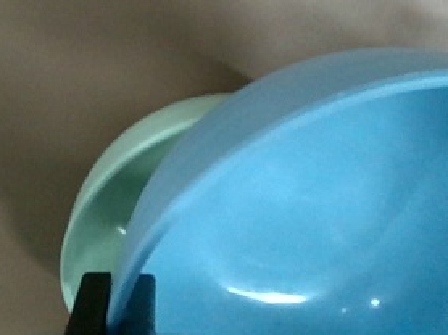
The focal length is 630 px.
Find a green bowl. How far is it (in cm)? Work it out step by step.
Position in the image: (113, 186)
Opposite edges: (62, 284), (178, 102)
Apparent size = √((178 − 62)² + (284 − 102)²) = 216 px
Physical size ≈ 7.9 cm
Distance = focal length × physical size / apparent size = 630 × 7.9 / 216 = 23.0 cm
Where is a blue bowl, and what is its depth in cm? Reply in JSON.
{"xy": [421, 227], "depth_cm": 19.5}
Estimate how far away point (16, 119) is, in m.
0.268
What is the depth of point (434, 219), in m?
0.192
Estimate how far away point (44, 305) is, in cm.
31.5
